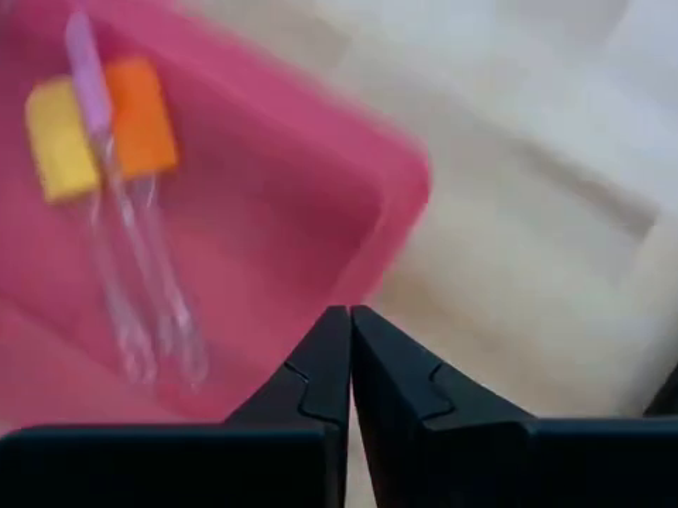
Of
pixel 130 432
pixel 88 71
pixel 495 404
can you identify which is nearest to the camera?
pixel 130 432

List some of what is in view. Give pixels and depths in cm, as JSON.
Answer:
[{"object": "pink tray", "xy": [329, 168], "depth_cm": 24.1}]

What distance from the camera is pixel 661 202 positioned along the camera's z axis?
0.781 feet

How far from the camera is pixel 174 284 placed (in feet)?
0.80

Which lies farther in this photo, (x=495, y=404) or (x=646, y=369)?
(x=646, y=369)

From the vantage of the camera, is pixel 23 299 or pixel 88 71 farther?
pixel 23 299

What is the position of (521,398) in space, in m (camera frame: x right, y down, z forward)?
(0.095, 0.075, 0.244)

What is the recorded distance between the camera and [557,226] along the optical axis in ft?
0.79

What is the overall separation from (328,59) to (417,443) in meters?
0.22

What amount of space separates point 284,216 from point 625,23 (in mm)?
197

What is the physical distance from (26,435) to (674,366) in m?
0.29

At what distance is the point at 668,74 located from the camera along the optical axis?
235 millimetres

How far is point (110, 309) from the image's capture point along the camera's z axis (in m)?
0.24

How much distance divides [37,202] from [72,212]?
2.2cm

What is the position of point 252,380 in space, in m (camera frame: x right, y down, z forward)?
(-0.047, 0.068, 0.247)

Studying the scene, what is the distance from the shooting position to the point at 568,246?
0.24 metres

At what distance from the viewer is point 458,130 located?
0.24m

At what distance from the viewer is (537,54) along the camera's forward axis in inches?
9.31
